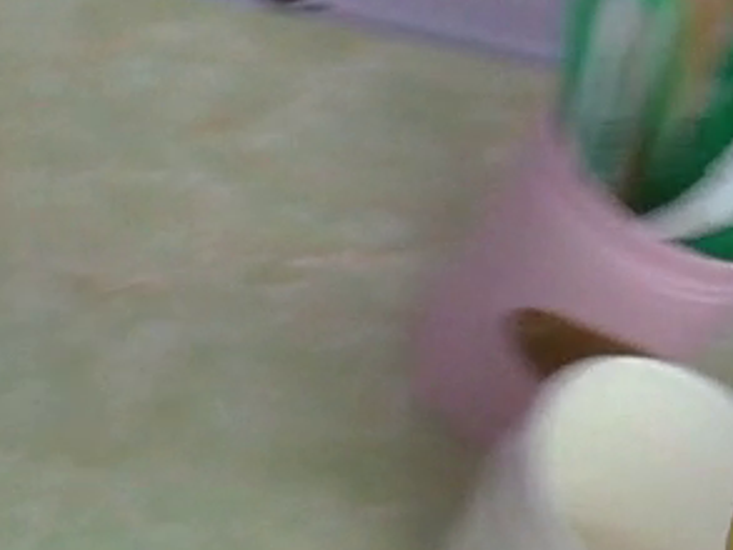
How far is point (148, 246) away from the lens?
464 mm

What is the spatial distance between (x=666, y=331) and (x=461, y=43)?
32.1 centimetres

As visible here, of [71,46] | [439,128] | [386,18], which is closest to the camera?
[71,46]

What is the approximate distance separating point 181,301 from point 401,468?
0.122m

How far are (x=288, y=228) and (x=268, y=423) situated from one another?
4.29 inches

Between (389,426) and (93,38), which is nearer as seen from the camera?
(389,426)

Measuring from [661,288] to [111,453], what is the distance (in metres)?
0.219

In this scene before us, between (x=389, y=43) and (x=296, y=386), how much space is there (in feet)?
0.837

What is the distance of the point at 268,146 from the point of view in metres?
0.526

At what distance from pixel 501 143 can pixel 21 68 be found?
27.7cm

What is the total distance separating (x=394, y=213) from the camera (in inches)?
20.62

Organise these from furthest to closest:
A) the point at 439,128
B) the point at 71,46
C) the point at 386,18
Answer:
the point at 386,18 > the point at 439,128 > the point at 71,46

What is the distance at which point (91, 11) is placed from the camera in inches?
21.46

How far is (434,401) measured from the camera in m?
0.460

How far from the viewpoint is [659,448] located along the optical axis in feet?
1.107

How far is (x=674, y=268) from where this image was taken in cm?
34.3

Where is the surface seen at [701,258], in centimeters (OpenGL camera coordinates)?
(10.8, 0.7, -33.9)

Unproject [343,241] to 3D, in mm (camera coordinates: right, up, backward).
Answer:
(-12, 18, -503)

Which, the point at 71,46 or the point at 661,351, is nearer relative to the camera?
the point at 661,351

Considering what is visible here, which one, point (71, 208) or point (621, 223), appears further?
point (71, 208)

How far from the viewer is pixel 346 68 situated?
0.581m

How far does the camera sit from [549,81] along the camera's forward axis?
2.061 feet

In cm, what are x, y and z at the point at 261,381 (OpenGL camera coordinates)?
(-4.7, -4.6, -44.1)
